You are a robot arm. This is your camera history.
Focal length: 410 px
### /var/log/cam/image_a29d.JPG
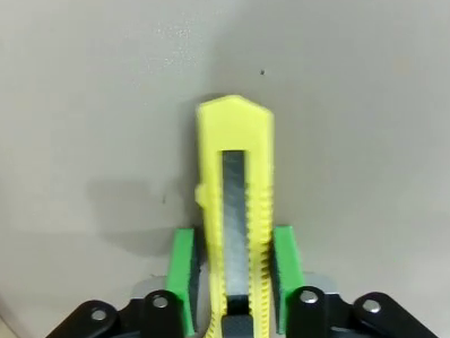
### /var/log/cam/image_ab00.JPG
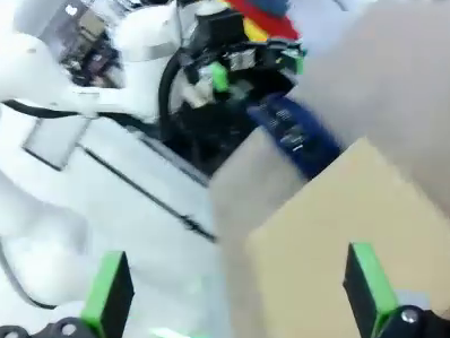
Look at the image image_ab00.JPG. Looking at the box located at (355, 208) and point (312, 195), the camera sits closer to the box located at (355, 208).
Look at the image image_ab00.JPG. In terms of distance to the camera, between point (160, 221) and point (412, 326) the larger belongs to point (160, 221).
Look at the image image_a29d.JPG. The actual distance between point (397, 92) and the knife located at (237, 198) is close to 6.8 centimeters.
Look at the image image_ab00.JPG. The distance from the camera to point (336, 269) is 35.7 centimeters.
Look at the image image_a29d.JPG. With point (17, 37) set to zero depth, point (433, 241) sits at 4.1 centimeters.
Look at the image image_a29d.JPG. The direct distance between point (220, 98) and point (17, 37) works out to 7.5 centimeters.
